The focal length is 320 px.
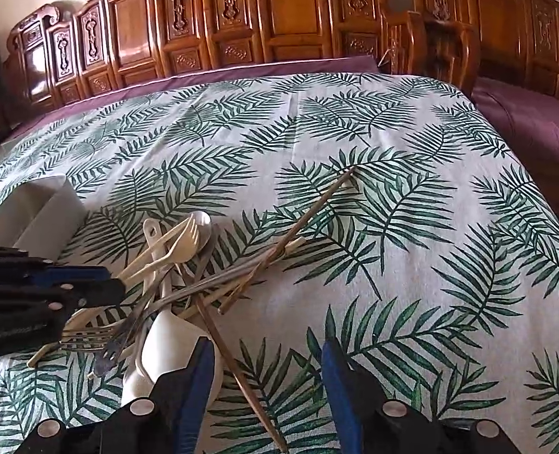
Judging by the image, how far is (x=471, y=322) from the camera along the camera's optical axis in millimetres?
185

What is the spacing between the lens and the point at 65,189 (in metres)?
0.286

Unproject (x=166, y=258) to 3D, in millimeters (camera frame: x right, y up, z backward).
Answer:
(-92, -24, -249)

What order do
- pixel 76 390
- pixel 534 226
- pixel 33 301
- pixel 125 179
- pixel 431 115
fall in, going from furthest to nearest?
pixel 431 115 > pixel 125 179 > pixel 534 226 > pixel 76 390 > pixel 33 301

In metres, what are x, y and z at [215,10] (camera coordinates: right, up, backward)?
(-0.240, 0.883, -1.059)

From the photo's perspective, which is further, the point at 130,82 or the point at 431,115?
the point at 130,82

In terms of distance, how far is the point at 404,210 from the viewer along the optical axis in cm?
27.2

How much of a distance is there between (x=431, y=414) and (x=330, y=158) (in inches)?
10.67

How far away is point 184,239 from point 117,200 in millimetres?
141

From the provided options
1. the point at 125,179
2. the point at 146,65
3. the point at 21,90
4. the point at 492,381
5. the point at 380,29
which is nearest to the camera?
the point at 492,381

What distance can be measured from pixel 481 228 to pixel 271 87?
17.36 inches

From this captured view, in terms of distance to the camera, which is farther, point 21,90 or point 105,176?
point 21,90

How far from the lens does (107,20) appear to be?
111.1 cm

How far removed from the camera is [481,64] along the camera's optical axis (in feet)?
3.080

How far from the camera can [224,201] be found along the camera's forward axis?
30.7 cm

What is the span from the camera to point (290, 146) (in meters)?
0.373

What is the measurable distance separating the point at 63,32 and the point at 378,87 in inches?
63.72

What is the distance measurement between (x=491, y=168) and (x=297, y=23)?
103.0 cm

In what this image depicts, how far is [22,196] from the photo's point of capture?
317mm

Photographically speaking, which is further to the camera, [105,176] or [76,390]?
[105,176]

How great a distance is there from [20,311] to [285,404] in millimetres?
148

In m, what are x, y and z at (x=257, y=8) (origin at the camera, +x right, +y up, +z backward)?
(-0.074, 0.859, -1.036)

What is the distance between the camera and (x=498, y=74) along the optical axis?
0.937 meters
